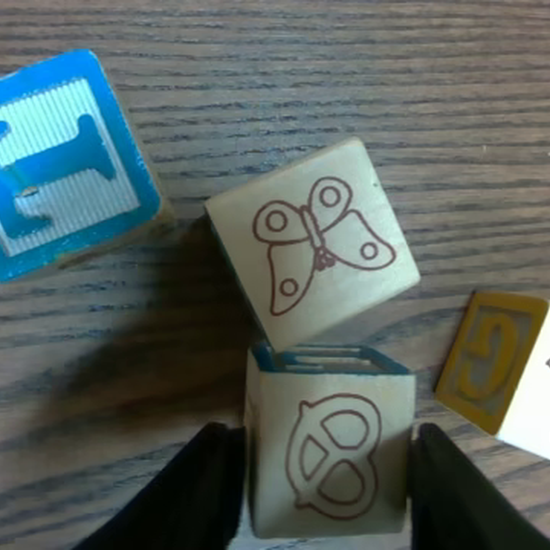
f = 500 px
If I nudge the butterfly closer to the raised letter, which way does it travel in the photo, left or right?

left

After a vertical flip (top swapped with bottom), which half of the image would the raised letter be in, right or left?

left

